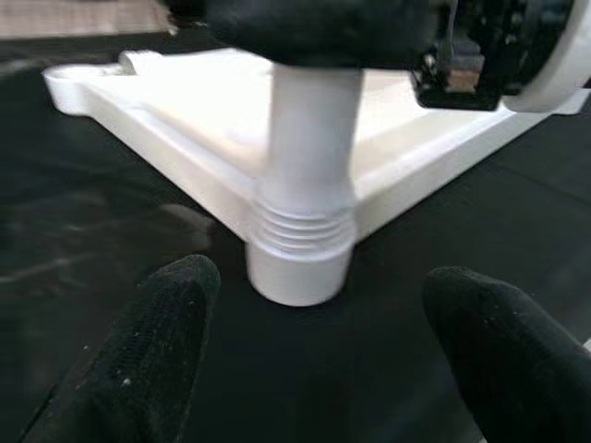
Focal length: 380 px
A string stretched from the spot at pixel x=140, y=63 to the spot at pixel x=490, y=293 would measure 36.8 centimeters.
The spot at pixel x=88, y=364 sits 6.0 centimeters from the camera.
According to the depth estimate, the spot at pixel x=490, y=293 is 7.7 centimeters from the camera.
